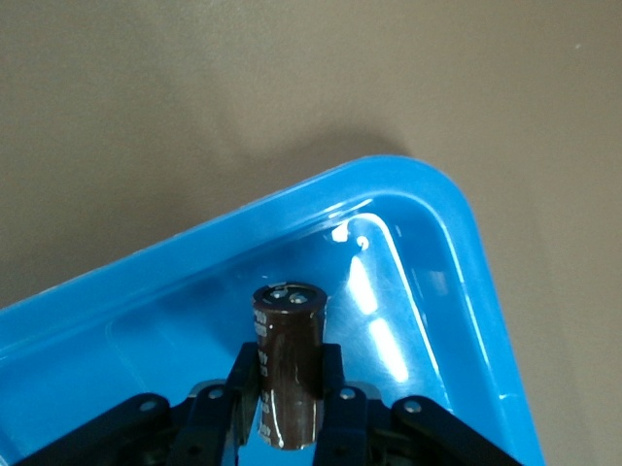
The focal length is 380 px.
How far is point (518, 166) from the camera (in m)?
0.166
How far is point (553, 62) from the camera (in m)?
0.157
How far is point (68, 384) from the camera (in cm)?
16.1
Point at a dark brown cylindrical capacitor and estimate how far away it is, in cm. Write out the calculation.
Location: (289, 350)
Endpoints: (259, 366), (321, 366)
Apparent span = 321 - 259 = 62 px
True span ≈ 2.3 cm
Depth = focal length * true span / apparent span = 380 * 2.3 / 62 = 14.1 cm
